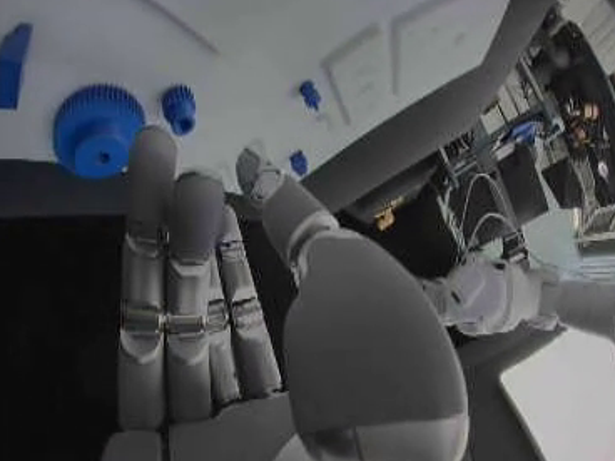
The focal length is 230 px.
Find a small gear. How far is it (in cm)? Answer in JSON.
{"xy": [181, 107], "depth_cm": 11.8}
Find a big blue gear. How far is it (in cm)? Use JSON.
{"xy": [101, 131], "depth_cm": 9.3}
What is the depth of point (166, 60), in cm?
10.1
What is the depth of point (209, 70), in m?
0.123
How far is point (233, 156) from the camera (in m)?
0.219
